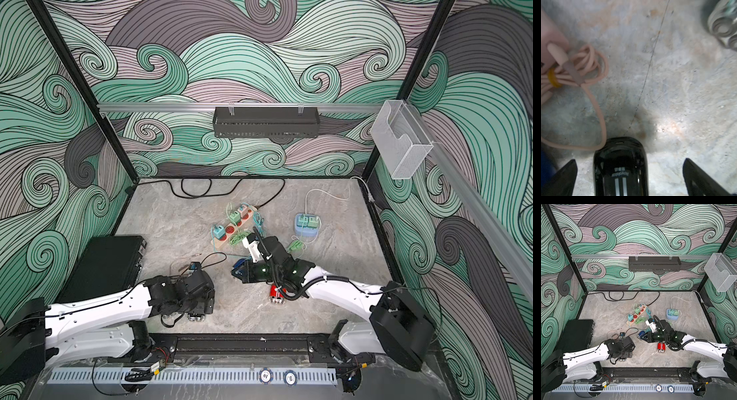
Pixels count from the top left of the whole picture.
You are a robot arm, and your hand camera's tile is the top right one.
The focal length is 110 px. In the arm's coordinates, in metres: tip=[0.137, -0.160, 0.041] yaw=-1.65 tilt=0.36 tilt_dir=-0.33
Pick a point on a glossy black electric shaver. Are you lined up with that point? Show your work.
Glossy black electric shaver: at (621, 169)
Spot straight below the gripper: (628, 153)
Gap right in the picture ≈ -0.007 m
Gap up in the picture ≈ -0.012 m
Picture right, in the arm's axes = (cos(yaw), sin(yaw)) = (cos(-1.65), sin(-1.65)) = (-0.079, -0.997)
Picture up, in the arm's axes = (-sin(yaw), cos(yaw)) = (0.997, -0.079)
Move = gap right × picture right + gap up × picture up = -0.007 × (-0.079, -0.997) + (-0.012) × (0.997, -0.079) = (-0.011, 0.008) m
New position = tip + move = (0.137, -0.160) + (-0.011, 0.008) = (0.126, -0.152) m
Distance to move = √((-0.011)² + 0.008²) = 0.014 m
Lined up (within 0.02 m)? 0.014 < 0.02, so yes
